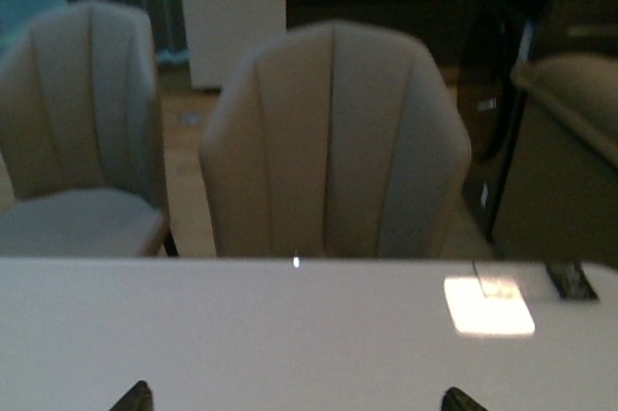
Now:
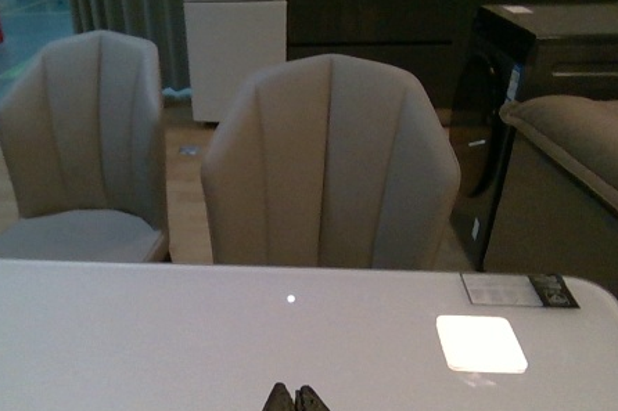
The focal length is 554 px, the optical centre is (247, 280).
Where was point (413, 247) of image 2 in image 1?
[422, 228]
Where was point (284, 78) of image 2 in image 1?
[284, 52]
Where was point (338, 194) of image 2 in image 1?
[343, 173]
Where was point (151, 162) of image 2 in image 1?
[148, 141]
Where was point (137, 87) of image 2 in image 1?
[130, 63]
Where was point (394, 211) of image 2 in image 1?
[401, 190]
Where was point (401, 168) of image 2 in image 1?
[408, 144]
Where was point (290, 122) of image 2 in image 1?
[291, 98]
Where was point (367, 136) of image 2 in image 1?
[373, 111]
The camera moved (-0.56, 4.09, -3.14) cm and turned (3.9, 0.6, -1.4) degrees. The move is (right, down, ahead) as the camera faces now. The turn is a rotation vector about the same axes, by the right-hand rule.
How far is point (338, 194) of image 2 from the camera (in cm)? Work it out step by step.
Match in image 1: (343, 173)
Lens distortion: small
Without the rotation = (343, 173) rotated by (-3.9, -0.6, 1.4) degrees = (338, 214)
Disparity in y = 214 - 194 = 20 px
Pixels from centre = 214 - 280 = -66 px
Depth = (focal length × move down - pixels from centre × move ahead) / disparity = (554 × 4.09 - (-66) × (-3.14)) / 20 = (2265.86 - 207.24) / 20 = 2058.62 / 20 = 102.9 cm
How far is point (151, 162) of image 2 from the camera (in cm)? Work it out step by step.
Match in image 1: (148, 141)
Lens distortion: small
Without the rotation = (148, 141) rotated by (-3.9, -0.6, 1.4) degrees = (146, 178)
Disparity in y = 178 - 162 = 16 px
Pixels from centre = 178 - 280 = -102 px
Depth = (focal length × move down - pixels from centre × move ahead) / disparity = (554 × 4.09 - (-102) × (-3.14)) / 16 = (2265.86 - 320.28) / 16 = 1945.58 / 16 = 121.6 cm
